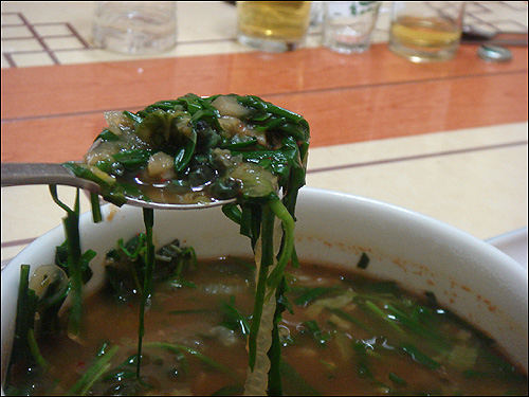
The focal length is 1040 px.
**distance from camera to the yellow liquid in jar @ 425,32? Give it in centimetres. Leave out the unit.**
93.2

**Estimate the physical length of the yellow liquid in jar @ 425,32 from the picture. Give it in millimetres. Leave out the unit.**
62

